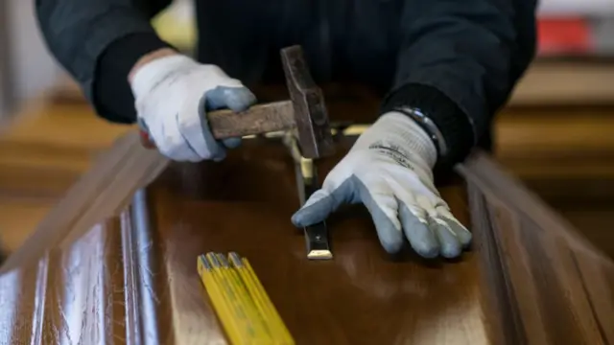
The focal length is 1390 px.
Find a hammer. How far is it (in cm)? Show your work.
Pixel: (280, 112)
Endpoints: (142, 139), (324, 104)
Size in the image = √((324 - 142)² + (139 - 104)²) = 185 px
True size ≈ 20.2 cm
Depth = focal length · true size / size in the image = 1390 · 20.2 / 185 = 151.8 cm
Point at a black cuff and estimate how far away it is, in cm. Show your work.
Pixel: (440, 118)
Endpoints: (401, 87), (470, 149)
Size in the image = √((470 - 401)² + (149 - 87)²) = 93 px
True size ≈ 11.0 cm
Depth = focal length · true size / size in the image = 1390 · 11.0 / 93 = 164.4 cm
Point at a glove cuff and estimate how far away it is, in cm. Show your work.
Pixel: (400, 137)
Endpoints: (370, 127), (436, 150)
Size in the image = √((436 - 370)² + (150 - 127)²) = 70 px
True size ≈ 8.1 cm
Depth = focal length · true size / size in the image = 1390 · 8.1 / 70 = 160.8 cm
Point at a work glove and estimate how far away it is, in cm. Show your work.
Pixel: (391, 189)
Endpoints: (345, 156), (466, 244)
Size in the image = √((466 - 345)² + (244 - 156)²) = 150 px
True size ≈ 16.4 cm
Depth = focal length · true size / size in the image = 1390 · 16.4 / 150 = 152.0 cm
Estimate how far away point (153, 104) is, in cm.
162.7
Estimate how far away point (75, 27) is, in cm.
175.6
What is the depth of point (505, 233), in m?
1.537
